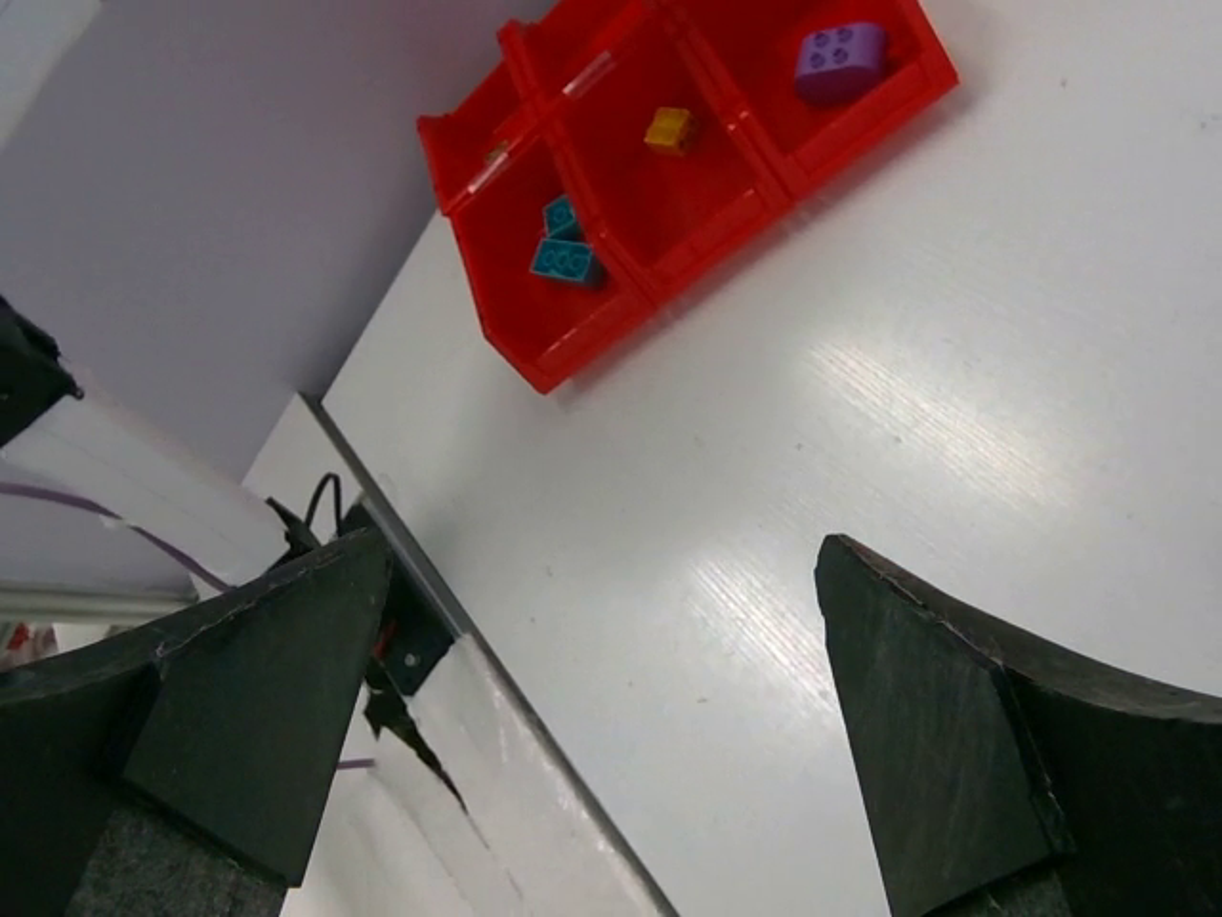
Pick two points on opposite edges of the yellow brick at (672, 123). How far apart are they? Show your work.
True size ~ 3.6 cm
Opposite edges: (663, 151), (678, 107)
Size in pixels = sqrt((678 - 663)**2 + (151 - 107)**2) = 46 px
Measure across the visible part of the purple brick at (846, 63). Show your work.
True size ~ 5.9 cm
Opposite edges: (797, 63), (886, 63)
Size in pixels = 886 - 797 = 89 px
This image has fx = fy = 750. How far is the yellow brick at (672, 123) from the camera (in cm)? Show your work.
Depth = focal length * true size / size in pixels = 750 * 3.6 / 46 = 58.7 cm
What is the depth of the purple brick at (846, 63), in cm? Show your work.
Depth = focal length * true size / size in pixels = 750 * 5.9 / 89 = 49.7 cm
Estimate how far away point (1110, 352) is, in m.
0.40
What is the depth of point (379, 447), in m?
0.76
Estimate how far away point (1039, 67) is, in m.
0.46
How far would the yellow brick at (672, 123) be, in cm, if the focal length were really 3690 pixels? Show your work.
Depth = focal length * true size / size in pixels = 3690 * 3.6 / 46 = 288.8 cm
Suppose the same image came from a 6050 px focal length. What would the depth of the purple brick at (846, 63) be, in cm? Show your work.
Depth = focal length * true size / size in pixels = 6050 * 5.9 / 89 = 401.1 cm
